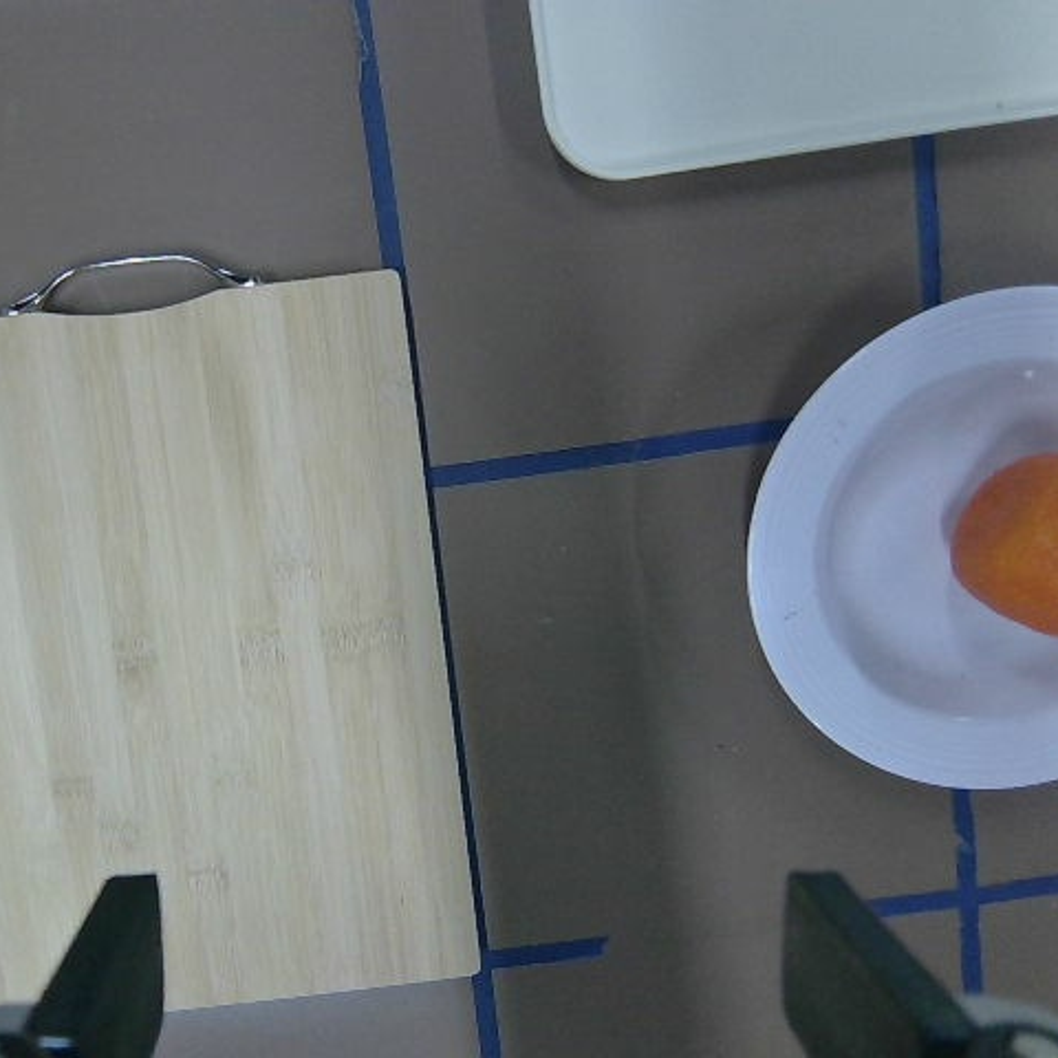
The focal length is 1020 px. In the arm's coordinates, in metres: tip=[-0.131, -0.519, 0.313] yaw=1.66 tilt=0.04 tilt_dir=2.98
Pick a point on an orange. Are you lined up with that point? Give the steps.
Orange: at (1019, 538)
Where the gripper would land: (411, 603)
Error right in the image ≈ 0.258 m
Error up in the image ≈ 0.027 m
Image right, in the arm's axes = (cos(yaw), sin(yaw)) = (cos(1.66), sin(1.66)) = (-0.089, 0.996)
Image up, in the arm's axes = (-sin(yaw), cos(yaw)) = (-0.996, -0.089)
Move = error right * image right + error up * image up = 0.258 * (-0.089, 0.996) + 0.027 * (-0.996, -0.089) = (-0.050, 0.255) m
Goal = tip + move = (-0.131, -0.519) + (-0.050, 0.255) = (-0.181, -0.264) m
Distance to move = sqrt((-0.050)^2 + 0.255^2) = 0.260 m
Lined up (within 0.02 m)? 0.260 >= 0.02, so no
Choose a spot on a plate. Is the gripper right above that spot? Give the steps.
Plate: at (935, 688)
Where the gripper would land: (411, 603)
Error right in the image ≈ 0.236 m
Error up in the image ≈ -0.042 m
Image right, in the arm's axes = (cos(yaw), sin(yaw)) = (cos(1.66), sin(1.66)) = (-0.089, 0.996)
Image up, in the arm's axes = (-sin(yaw), cos(yaw)) = (-0.996, -0.089)
Move = error right * image right + error up * image up = 0.236 * (-0.089, 0.996) + (-0.042) * (-0.996, -0.089) = (0.021, 0.239) m
Goal = tip + move = (-0.131, -0.519) + (0.021, 0.239) = (-0.110, -0.280) m
Distance to move = sqrt(0.021^2 + 0.239^2) = 0.240 m
Lined up (within 0.02 m)? 0.240 >= 0.02, so no
